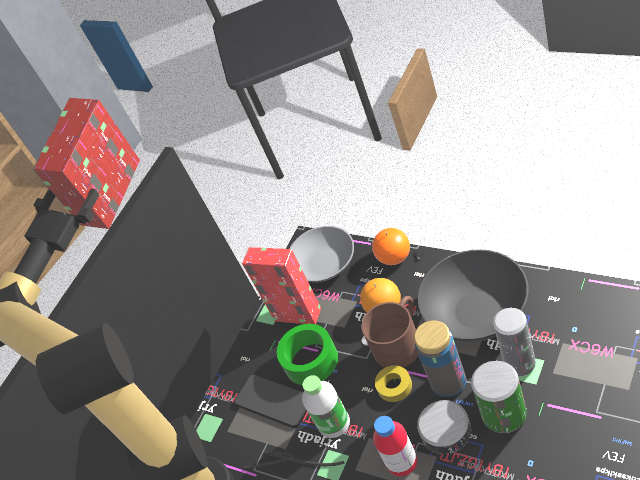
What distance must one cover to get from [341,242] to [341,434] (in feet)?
1.402

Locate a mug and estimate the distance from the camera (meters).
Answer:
(389, 328), 1.697 meters

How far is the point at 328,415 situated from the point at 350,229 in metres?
1.584

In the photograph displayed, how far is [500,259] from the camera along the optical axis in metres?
1.677

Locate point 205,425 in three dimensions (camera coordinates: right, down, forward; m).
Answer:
(-0.209, 0.339, 1.689)

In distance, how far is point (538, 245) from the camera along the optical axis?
110.97 inches

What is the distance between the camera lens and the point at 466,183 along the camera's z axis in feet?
10.070

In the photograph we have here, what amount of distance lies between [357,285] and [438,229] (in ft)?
4.025

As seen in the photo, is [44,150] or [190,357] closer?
[44,150]

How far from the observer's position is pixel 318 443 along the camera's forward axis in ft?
5.236

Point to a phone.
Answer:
(272, 401)

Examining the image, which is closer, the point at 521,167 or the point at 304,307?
the point at 304,307

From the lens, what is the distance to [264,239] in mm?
3177

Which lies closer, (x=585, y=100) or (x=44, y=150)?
(x=44, y=150)

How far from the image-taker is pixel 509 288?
1.667 meters

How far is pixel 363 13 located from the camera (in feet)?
12.639

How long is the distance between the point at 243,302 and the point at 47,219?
0.692m

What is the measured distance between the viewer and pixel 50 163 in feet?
5.353

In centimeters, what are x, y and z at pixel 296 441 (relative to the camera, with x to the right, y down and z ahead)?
(-4.1, 35.1, 161.1)
